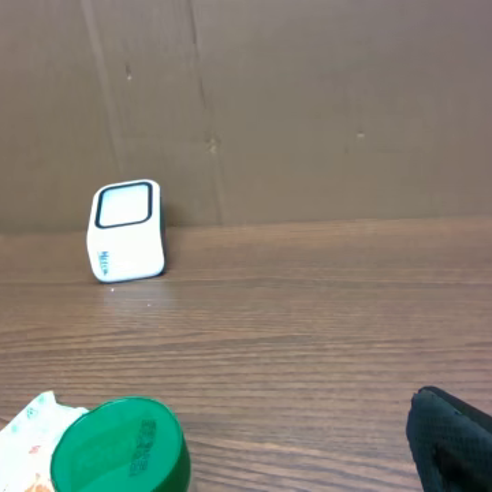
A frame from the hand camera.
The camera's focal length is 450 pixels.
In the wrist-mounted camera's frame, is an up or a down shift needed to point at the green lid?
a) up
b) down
b
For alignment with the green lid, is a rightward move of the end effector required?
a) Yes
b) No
b
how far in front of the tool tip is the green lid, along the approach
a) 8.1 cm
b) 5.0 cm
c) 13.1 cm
a
